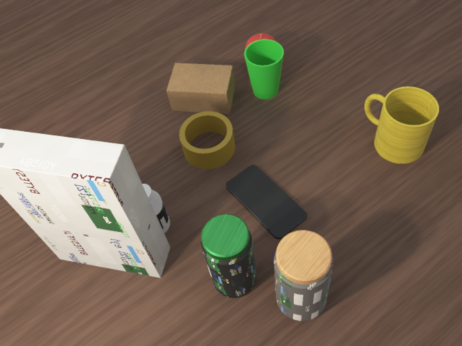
(1) please estimate depth for the roll of tape at column 205, row 126
Use centimetres. A rough figure will do. Tell me briefly.
Solution: Depth: 92 cm.
(2) Check whether the width of the jar at column 229, row 255 is under 3 cm. Write 1 for yes and 0 for no.
Solution: 0
(3) How far off is the phone at column 266, row 202 from whoever took this picture (centimetres)? A rough figure will do. Answer in a sentence.
Solution: Its depth is about 83 cm.
(4) what is distance of the jar at column 229, row 255 to the camera
Use centimetres. A rough figure will do. Tell me briefly.
Solution: Roughly 63 cm from the viewpoint.
(5) Planning a pinch grasp on the roll of tape at column 205, row 126: how wide is it (centimetres)? A rough figure will do. Tell me briefly.
Solution: Probably around 9 cm.
(6) Distance between the box at column 201, row 88 and the phone at column 266, row 202 please
Use centimetres. A rough figure will do. Tell me briefly.
Solution: Around 26 cm.
